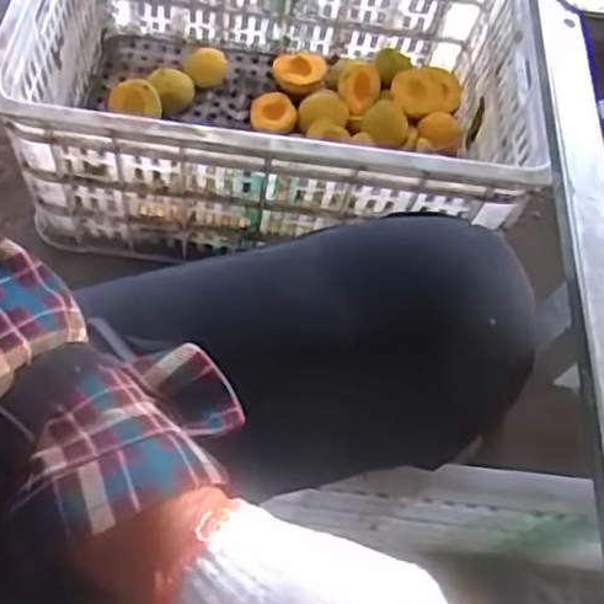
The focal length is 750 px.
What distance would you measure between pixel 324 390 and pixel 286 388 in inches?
0.87

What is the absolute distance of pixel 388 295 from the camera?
1.365ft

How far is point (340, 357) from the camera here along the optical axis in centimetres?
44.2

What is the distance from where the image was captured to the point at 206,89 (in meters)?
1.004

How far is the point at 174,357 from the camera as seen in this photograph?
1.145ft

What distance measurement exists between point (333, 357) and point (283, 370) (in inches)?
1.25

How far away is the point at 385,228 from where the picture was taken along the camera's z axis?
0.416 m

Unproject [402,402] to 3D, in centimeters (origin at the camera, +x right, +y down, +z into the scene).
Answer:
(5.6, 5.2, 45.2)

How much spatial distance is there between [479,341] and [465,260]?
0.139 ft

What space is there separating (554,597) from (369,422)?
452mm

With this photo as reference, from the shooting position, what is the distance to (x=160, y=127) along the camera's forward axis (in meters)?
0.635

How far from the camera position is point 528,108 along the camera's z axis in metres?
0.752

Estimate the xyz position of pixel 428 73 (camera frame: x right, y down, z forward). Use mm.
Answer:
(168, -306, 973)

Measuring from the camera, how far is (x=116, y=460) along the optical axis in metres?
0.301

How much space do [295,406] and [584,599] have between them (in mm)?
483

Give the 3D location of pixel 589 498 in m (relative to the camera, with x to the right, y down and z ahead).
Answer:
(0.191, 0.124, 0.556)

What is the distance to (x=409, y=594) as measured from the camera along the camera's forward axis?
29.6 cm
